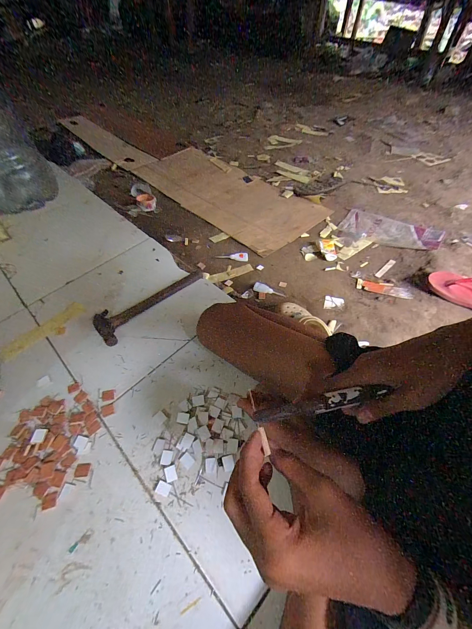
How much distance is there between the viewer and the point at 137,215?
1.09m

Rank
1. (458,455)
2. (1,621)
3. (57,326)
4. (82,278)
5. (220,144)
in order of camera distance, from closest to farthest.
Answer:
(458,455) < (1,621) < (57,326) < (82,278) < (220,144)

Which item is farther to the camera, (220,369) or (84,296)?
(84,296)

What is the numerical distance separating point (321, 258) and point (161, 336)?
0.67 meters

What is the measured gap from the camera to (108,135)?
4.955 ft

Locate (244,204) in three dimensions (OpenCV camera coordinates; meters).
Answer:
(0.040, -0.518, 1.201)

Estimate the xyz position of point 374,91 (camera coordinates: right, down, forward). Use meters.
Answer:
(1.133, -1.821, 2.093)

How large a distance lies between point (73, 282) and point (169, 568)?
2.256 feet

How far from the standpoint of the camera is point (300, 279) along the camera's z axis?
88.0 cm

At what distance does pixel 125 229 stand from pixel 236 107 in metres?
1.46

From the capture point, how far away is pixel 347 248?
100.5 cm

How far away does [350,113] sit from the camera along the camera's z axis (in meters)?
1.91

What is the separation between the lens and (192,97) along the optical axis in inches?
54.47

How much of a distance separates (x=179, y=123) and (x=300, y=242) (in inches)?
48.92

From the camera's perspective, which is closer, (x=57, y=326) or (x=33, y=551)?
(x=33, y=551)

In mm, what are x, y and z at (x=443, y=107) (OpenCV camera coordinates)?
(1376, -1371, 1699)

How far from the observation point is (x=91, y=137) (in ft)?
5.19

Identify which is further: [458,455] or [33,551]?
[33,551]

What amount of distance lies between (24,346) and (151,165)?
120.0 cm

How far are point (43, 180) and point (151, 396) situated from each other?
940mm

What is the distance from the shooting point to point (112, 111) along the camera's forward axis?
4.883 feet

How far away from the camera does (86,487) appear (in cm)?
43.7

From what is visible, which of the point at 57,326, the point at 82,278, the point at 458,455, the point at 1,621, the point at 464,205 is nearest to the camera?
the point at 458,455
